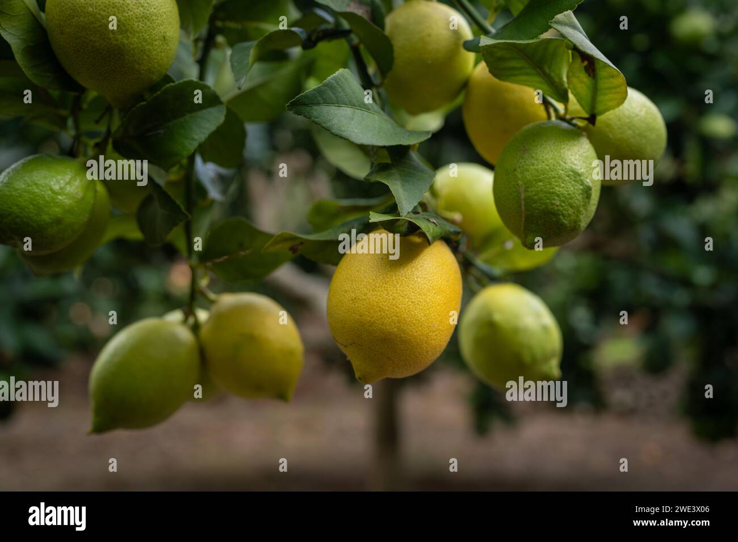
the green lemon at pixel column 546, row 183 width across: 0.064 metres
the lemon at pixel column 394, row 308 breadth: 0.080 metres
viewer distance to the green leaf at pixel column 351, row 113: 0.592 metres
